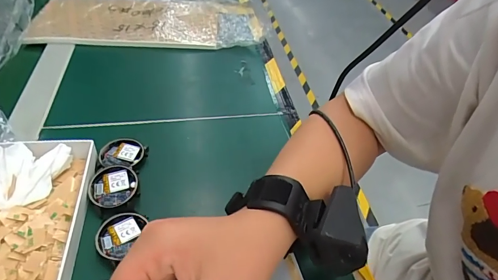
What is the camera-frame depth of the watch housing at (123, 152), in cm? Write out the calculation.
Opposite edges: (98, 153), (147, 154)
Actual size across the line of sight ≈ 5.2 cm
Apparent size = √((147 - 98)² + (154 - 153)²) = 49 px
Focal length ≈ 350 px
Depth = focal length · actual size / apparent size = 350 · 5.2 / 49 = 37.1 cm
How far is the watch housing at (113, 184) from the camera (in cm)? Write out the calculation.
Opposite edges: (88, 187), (138, 187)
Actual size across the line of sight ≈ 4.7 cm
Apparent size = 138 - 88 = 50 px
Depth = focal length · actual size / apparent size = 350 · 4.7 / 50 = 32.9 cm
